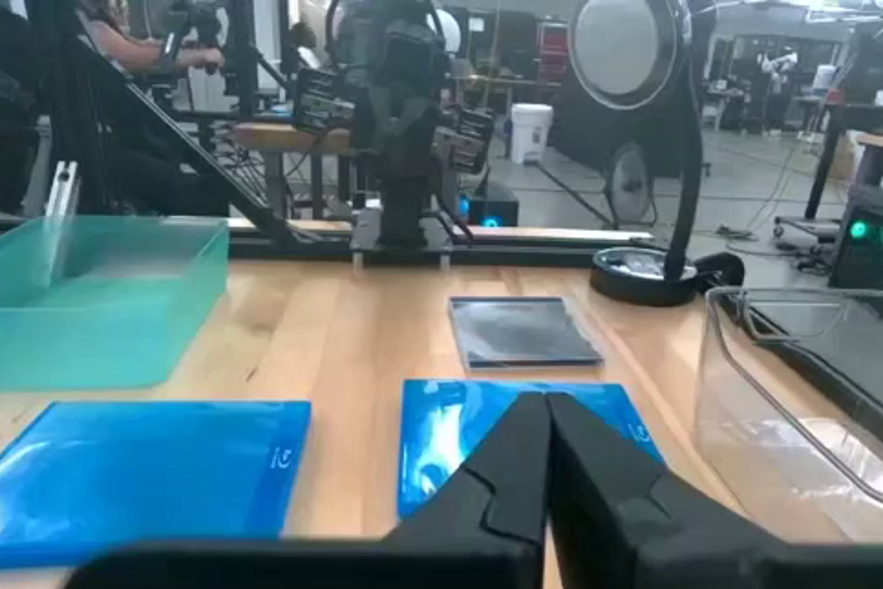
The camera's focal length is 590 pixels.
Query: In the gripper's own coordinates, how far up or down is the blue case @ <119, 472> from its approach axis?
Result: 14.3 centimetres down
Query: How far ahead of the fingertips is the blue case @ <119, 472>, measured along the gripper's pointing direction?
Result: 19.0 centimetres
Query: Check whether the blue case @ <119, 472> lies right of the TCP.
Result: no
